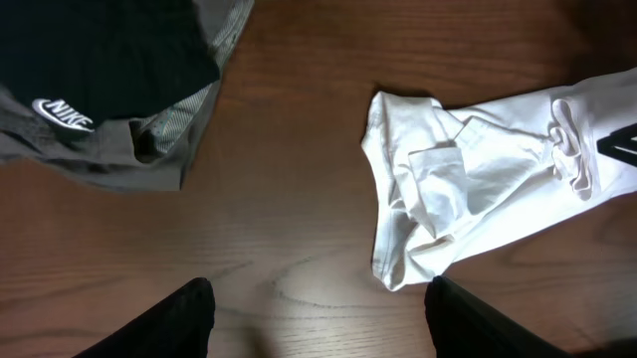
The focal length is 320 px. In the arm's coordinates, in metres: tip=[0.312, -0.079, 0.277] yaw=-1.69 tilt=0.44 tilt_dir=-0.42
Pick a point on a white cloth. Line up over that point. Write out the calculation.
White cloth: pixel (490, 169)
Spot straight below the gripper: (286, 198)
Error right in the image ≈ 0.242 m
Error up in the image ≈ 0.035 m
Image right, in the arm's axes = (cos(yaw), sin(yaw)) = (cos(-1.69), sin(-1.69)) = (-0.119, -0.993)
Image up, in the arm's axes = (-sin(yaw), cos(yaw)) = (0.993, -0.119)
Move = error right × image right + error up × image up = 0.242 × (-0.119, -0.993) + 0.035 × (0.993, -0.119) = (0.006, -0.244) m
New position = tip + move = (0.312, -0.079) + (0.006, -0.244) = (0.318, -0.323) m
Length of the move = √(0.006² + (-0.244)²) = 0.244 m
Lined up before moving (within 0.02 m)? 0.244 ≥ 0.02, so no
